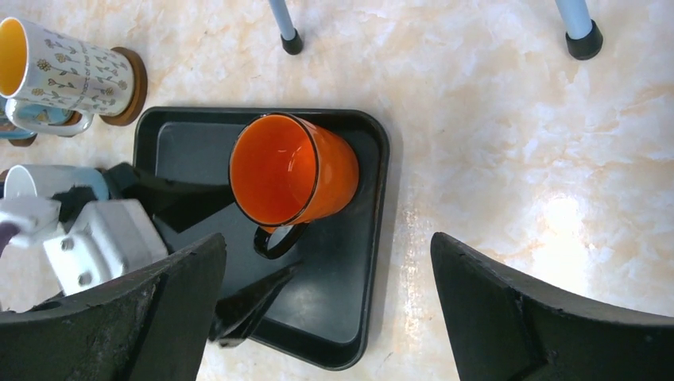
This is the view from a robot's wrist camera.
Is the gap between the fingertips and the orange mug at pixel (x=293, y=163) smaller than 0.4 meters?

Yep.

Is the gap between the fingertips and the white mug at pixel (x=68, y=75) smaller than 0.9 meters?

Yep.

